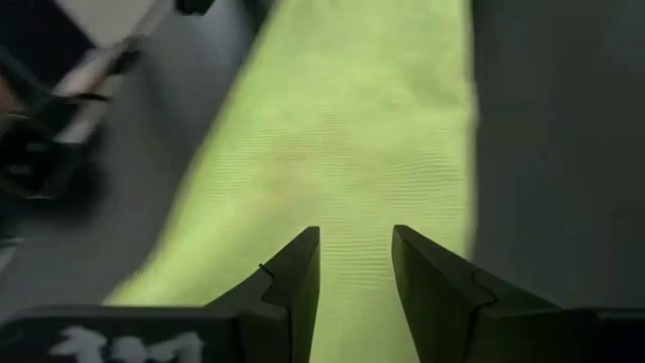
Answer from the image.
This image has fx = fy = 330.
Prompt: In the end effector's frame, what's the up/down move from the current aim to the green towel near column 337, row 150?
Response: Up: 1 cm.

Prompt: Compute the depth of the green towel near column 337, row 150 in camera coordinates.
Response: 18 cm.

